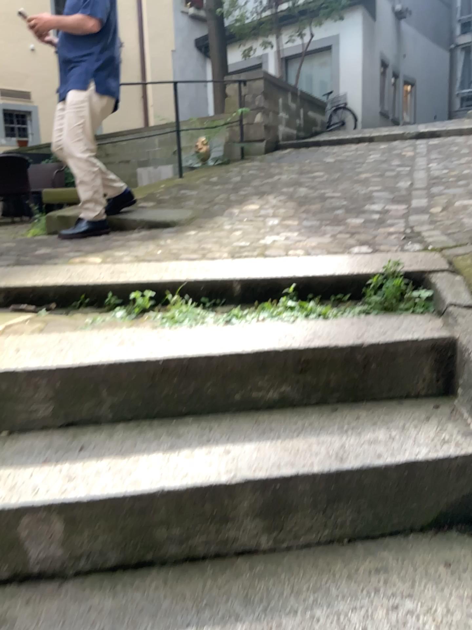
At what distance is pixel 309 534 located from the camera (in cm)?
111

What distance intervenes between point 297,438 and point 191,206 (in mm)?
2353

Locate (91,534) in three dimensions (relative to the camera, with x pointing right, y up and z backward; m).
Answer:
(-0.30, -0.46, -1.08)

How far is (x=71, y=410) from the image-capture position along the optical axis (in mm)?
1356

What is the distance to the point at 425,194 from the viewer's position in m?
3.00

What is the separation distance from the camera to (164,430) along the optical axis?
127cm

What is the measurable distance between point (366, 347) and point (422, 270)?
0.58 m

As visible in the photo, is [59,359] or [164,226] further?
[164,226]

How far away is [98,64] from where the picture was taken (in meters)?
2.93

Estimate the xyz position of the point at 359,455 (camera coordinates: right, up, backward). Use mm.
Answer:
(267, -317, -1139)

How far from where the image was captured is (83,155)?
299cm

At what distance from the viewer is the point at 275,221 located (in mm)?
2678

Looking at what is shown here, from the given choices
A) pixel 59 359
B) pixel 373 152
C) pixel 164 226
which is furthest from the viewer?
pixel 373 152

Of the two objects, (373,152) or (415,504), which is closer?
(415,504)

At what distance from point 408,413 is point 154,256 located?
1.19m

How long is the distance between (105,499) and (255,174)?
11.4 ft

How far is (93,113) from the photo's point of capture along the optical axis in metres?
2.97

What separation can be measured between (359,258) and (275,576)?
122 cm

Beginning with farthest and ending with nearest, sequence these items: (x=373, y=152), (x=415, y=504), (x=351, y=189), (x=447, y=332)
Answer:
(x=373, y=152)
(x=351, y=189)
(x=447, y=332)
(x=415, y=504)

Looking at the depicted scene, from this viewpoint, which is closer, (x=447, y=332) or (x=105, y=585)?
(x=105, y=585)

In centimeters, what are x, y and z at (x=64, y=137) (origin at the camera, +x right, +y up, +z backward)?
(-97, 97, -300)

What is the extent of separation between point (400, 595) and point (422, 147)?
423cm

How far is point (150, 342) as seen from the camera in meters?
1.40
